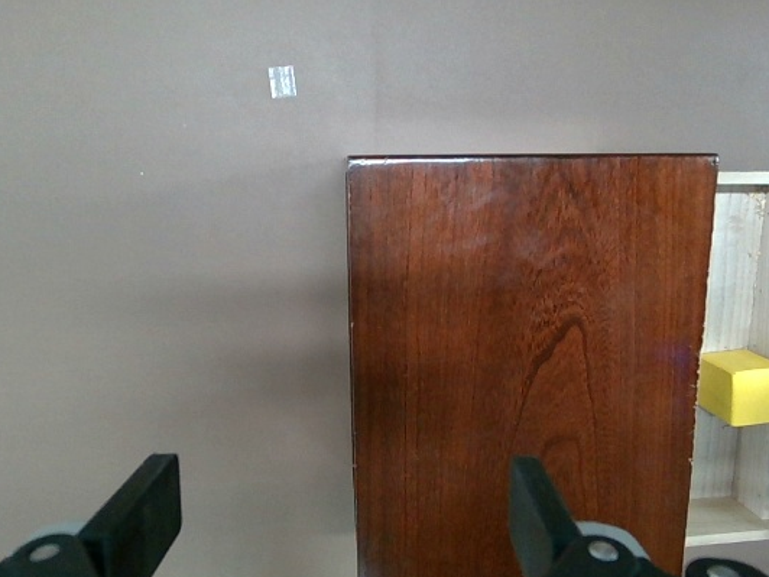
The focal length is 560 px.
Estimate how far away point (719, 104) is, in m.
0.594
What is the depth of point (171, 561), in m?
0.623
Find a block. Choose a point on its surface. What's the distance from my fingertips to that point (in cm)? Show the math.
Where the fingertips would meet: at (346, 469), depth ≈ 16.4 cm
Block: at (742, 385), depth ≈ 46.5 cm
Forward = object depth − fingertip depth = 46.5 − 16.4 = 30.1 cm
Right of the fingertips ≈ 31.2 cm
Down from the fingertips ≈ 4.4 cm
Straight-line distance = √(forward² + right² + down²) = √(30.1² + 31.2² + 4.4²) = 43.6 cm
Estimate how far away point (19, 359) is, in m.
0.573
